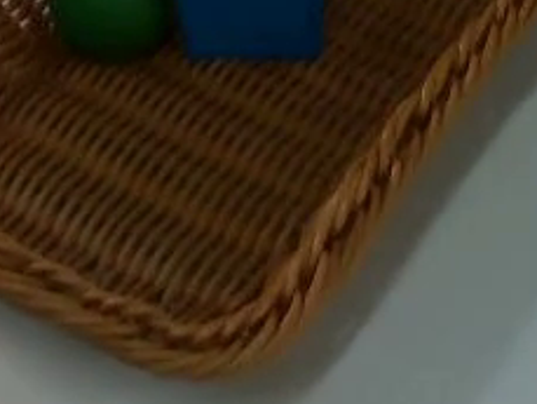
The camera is 15.2 inches above the table.
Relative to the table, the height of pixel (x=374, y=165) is 2.2 inches.
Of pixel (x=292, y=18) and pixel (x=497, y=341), pixel (x=497, y=341) is lower.
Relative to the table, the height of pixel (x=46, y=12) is 1.0 inches.
